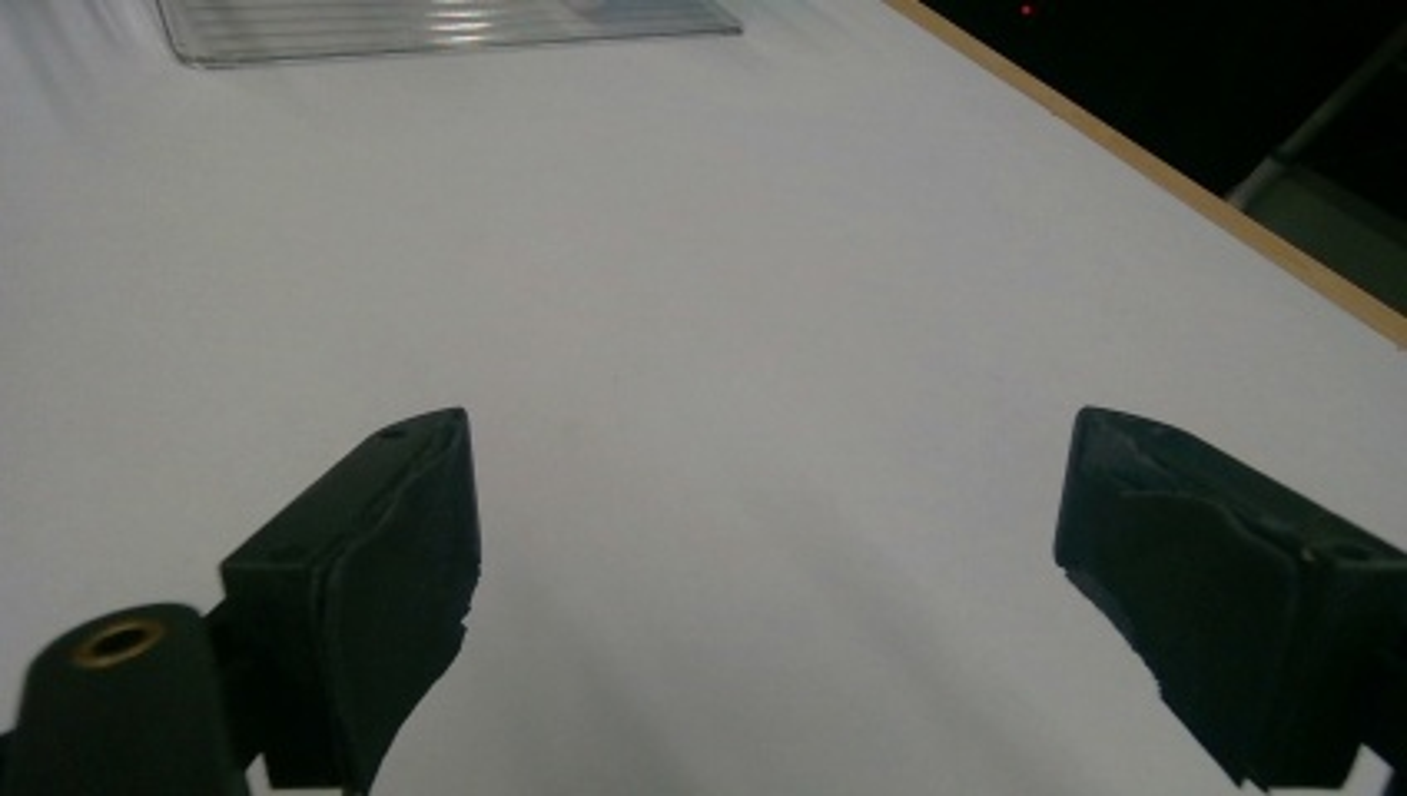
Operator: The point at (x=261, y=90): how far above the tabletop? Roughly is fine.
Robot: It's 0 inches up.
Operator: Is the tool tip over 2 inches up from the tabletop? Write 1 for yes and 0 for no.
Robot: 1
